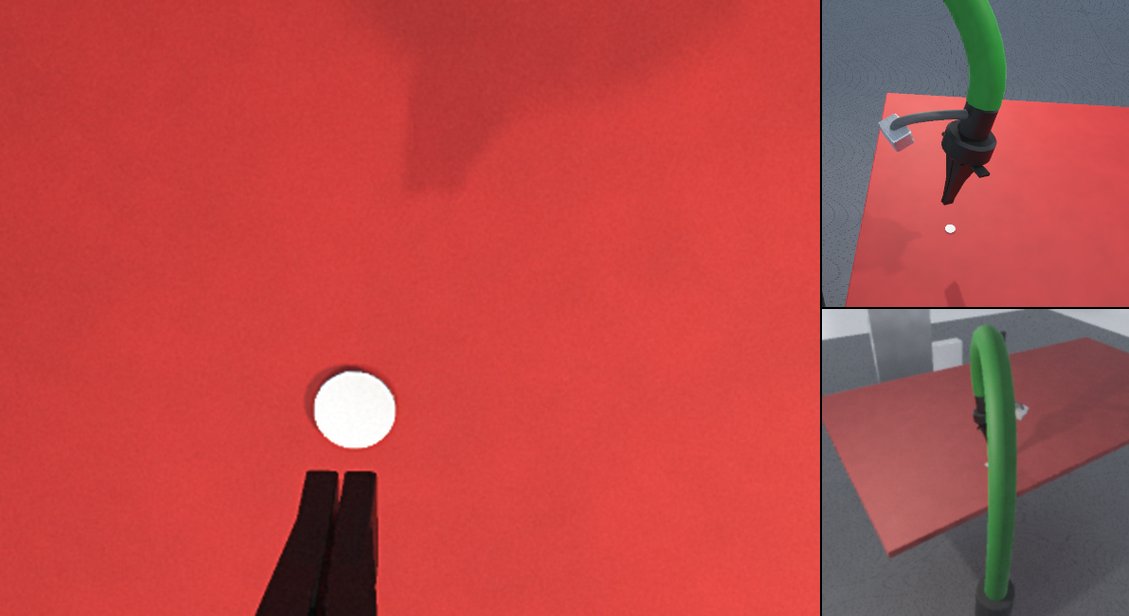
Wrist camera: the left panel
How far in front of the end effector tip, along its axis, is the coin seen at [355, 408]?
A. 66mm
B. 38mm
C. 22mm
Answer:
A
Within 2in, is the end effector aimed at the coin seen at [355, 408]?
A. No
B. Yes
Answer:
B
